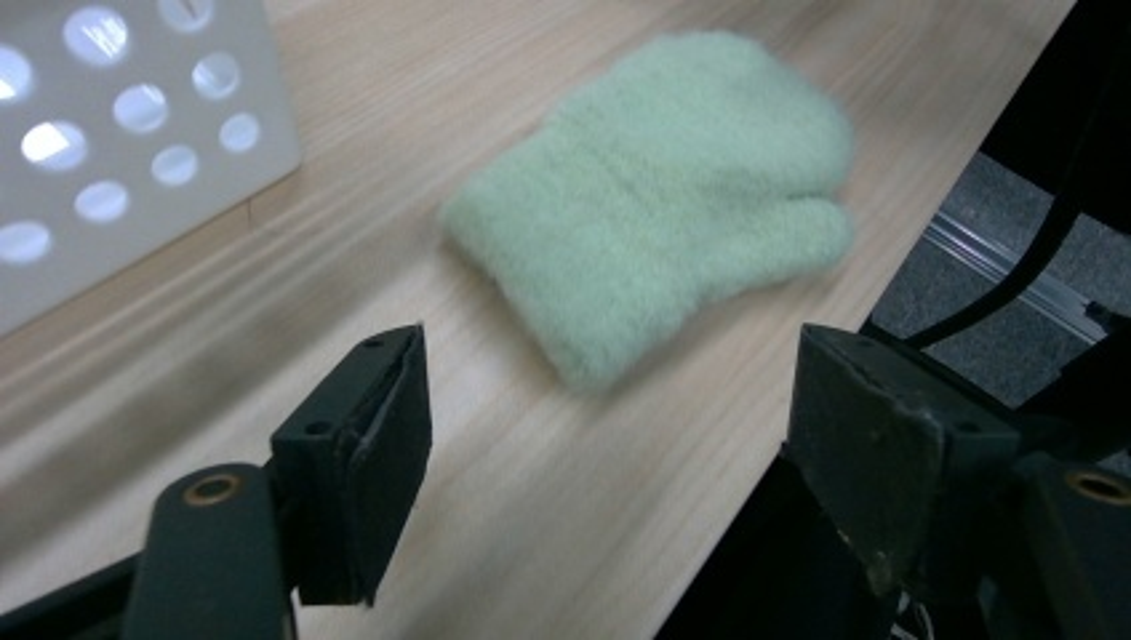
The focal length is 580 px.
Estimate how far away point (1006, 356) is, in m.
1.026
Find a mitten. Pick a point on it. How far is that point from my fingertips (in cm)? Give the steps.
Where the fingertips would meet: pixel (618, 353), depth ≈ 11.2 cm
Mitten: pixel (668, 201), depth ≈ 13.4 cm
Ahead = object depth − fingertip depth = 13.4 − 11.2 = 2.2 cm
Right of the fingertips ≈ 1.4 cm
Down from the fingertips ≈ -3.4 cm
Straight-line distance = √(ahead² + right² + down²) = √(2.2² + 1.4² + (-3.4)²) = 4.3 cm
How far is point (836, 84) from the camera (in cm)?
20.8
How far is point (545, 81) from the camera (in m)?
0.183
